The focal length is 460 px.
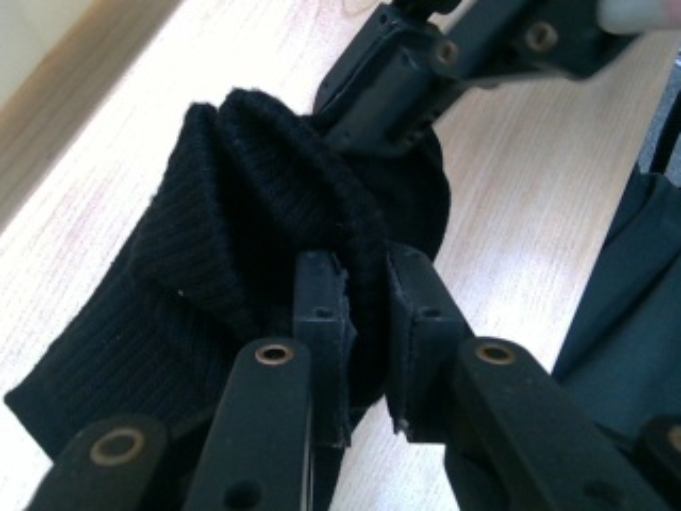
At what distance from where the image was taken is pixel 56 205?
0.474ft

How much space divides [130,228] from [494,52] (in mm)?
118

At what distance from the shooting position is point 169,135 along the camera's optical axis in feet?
0.517

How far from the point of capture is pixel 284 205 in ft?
0.303

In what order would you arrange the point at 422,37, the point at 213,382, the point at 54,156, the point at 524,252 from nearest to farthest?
the point at 213,382 < the point at 422,37 < the point at 54,156 < the point at 524,252

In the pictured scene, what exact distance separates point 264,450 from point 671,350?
0.836 feet

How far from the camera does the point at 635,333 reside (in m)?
0.240

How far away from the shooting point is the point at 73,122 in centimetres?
15.0

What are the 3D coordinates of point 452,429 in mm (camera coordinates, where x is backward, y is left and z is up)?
(-77, -18, -29)

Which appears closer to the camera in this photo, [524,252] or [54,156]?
[54,156]

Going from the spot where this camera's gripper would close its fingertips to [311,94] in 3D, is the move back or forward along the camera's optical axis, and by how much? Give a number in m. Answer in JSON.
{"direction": "forward", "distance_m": 0.059}

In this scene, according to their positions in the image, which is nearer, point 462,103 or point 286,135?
point 286,135

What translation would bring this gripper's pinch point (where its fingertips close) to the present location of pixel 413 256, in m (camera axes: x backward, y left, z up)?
(0.019, -0.013, 0.007)

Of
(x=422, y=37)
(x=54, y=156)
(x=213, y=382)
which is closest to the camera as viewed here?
(x=213, y=382)

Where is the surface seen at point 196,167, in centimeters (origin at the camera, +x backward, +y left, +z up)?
(-9.0, 2.9, 1.7)

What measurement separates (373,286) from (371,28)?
2.98 inches

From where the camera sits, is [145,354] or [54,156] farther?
[54,156]

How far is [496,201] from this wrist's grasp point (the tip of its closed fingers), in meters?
0.094

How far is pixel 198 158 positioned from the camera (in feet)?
0.295

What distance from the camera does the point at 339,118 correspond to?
120mm

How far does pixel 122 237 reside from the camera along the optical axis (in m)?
0.148

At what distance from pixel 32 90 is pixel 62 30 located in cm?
2.2

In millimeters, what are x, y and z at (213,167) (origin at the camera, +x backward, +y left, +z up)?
(-91, 25, 18)

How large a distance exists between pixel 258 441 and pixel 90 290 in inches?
4.41

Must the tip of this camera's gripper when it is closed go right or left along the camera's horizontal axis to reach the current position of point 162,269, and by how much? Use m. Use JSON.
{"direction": "left", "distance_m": 0.039}

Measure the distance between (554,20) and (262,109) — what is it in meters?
0.059

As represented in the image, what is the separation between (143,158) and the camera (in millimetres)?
154
